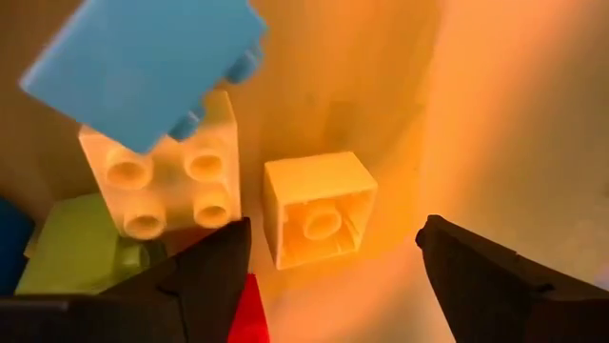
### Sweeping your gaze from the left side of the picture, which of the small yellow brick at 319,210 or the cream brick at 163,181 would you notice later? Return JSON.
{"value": "the small yellow brick"}

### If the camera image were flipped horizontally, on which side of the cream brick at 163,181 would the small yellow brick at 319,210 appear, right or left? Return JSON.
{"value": "left"}

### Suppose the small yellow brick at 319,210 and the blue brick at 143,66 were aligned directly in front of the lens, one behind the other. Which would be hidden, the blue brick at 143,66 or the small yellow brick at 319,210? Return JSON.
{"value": "the small yellow brick"}

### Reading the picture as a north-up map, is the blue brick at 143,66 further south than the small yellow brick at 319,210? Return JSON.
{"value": "no"}

